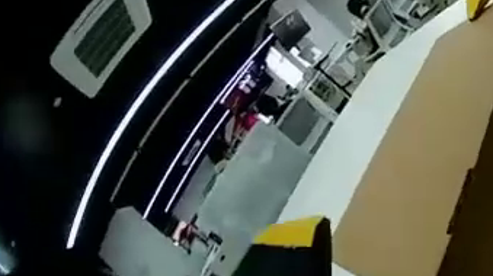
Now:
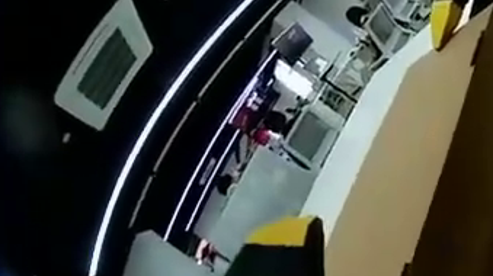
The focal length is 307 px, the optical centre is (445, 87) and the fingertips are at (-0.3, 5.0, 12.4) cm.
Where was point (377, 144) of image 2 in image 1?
[406, 106]
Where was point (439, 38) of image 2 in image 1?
[474, 10]
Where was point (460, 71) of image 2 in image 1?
out of view
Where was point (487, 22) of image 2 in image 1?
out of view
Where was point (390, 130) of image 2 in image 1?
[421, 91]
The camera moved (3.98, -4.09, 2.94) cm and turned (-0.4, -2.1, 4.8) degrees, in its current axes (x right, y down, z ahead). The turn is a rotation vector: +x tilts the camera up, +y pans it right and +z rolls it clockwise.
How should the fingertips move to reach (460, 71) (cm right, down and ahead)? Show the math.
Match in image 1: out of view, so can't triangulate
Depth ≈ 22.6 cm
Right of the camera = (x - centre x) · depth / focal length = (460 - 445) · 22.6 / 307 = 1.1 cm
Down from the camera = (y - centre y) · depth / focal length = (71 - 87) · 22.6 / 307 = -1.2 cm
From the fingertips = (right, down, depth) - fingertips = (1.1, -1.2, 22.6) - (-0.3, 5.0, 12.4) = (1.4, -6.2, 10.2) cm
Would the fingertips close on that exact spot? no
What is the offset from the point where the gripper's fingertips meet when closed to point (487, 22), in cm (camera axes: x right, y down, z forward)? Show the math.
Match in image 1: out of view, so can't triangulate
Depth ≈ 23.9 cm
Right of the camera ≈ 3.4 cm
Down from the camera ≈ -5.2 cm
From the fingertips = (right, down, depth) - fingertips = (3.4, -5.2, 23.9) - (-0.3, 5.0, 12.4) = (3.7, -10.2, 11.5) cm
Would the fingertips close on that exact spot? no
